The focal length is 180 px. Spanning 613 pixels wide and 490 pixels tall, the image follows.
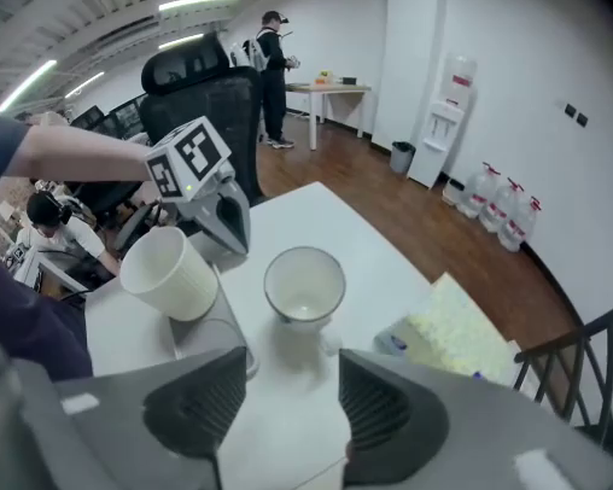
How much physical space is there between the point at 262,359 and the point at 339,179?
1.62 m

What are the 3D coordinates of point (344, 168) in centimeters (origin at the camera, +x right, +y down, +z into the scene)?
(36.7, -73.7, 170.6)

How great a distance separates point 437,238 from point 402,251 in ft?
1.13

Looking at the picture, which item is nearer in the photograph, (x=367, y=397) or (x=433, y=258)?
(x=367, y=397)

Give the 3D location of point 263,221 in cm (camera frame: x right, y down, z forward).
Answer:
(-8.1, -4.6, 34.3)

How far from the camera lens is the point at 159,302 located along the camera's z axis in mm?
157

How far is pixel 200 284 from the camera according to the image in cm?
19.6

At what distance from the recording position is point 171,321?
0.687 ft

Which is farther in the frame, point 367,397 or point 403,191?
point 403,191

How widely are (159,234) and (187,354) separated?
0.524 feet

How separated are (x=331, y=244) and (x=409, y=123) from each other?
183.3 cm

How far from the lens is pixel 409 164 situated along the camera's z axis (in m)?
1.59

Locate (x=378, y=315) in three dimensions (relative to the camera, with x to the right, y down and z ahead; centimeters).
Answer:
(10.0, 9.5, 23.3)

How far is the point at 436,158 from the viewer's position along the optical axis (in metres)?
1.31

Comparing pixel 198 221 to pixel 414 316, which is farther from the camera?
pixel 198 221

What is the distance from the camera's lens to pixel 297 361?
0.20 meters

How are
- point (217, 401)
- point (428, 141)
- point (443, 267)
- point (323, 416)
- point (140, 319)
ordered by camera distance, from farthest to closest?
point (428, 141)
point (443, 267)
point (140, 319)
point (323, 416)
point (217, 401)

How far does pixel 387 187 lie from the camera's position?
153.1 cm

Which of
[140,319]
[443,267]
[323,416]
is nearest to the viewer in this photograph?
[323,416]

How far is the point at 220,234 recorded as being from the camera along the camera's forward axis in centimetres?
24.9

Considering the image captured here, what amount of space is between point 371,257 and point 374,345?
136 mm

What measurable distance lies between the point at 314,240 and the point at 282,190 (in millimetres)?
1311

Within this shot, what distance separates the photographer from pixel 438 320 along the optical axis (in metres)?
0.15
